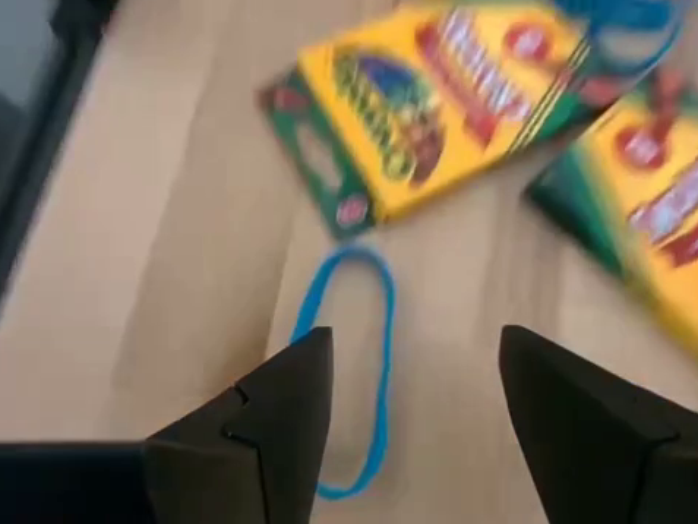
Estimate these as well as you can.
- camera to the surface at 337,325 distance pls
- 0.15 meters
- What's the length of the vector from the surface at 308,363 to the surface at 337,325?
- 0.07 meters
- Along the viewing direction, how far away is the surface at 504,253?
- 0.16 meters
